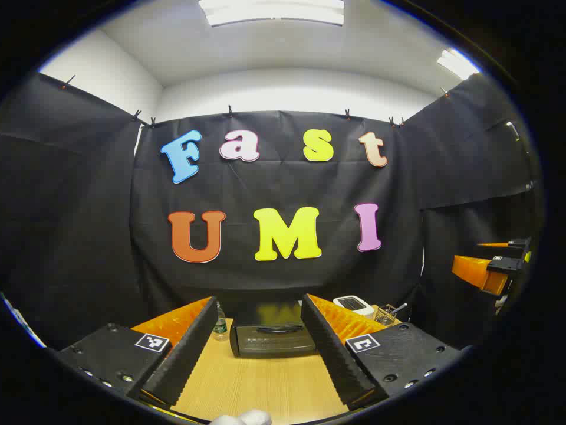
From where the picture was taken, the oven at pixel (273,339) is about 45.7 centimeters away.
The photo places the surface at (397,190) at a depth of 96.2 centimeters.
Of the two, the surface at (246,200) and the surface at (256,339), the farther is the surface at (246,200).
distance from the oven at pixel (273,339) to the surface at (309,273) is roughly 46.1 centimeters
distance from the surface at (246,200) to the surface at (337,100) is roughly 109.1 centimeters
